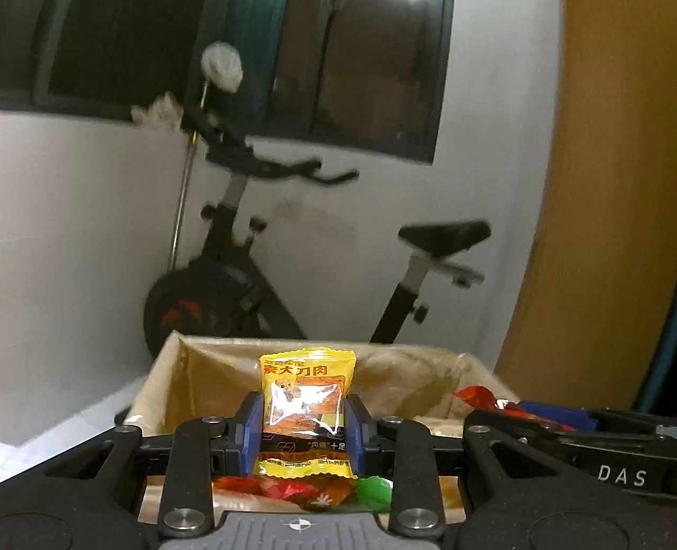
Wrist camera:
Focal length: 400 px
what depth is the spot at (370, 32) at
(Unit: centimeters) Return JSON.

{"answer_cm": 129.7}

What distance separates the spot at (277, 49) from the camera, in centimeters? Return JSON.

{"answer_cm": 149.0}

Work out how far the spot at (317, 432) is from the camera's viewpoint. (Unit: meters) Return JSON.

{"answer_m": 0.133}

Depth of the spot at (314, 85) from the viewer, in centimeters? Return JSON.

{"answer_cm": 142.5}

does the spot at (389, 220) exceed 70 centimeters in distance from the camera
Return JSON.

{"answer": true}

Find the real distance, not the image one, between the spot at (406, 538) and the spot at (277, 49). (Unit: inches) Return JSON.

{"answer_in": 70.0}

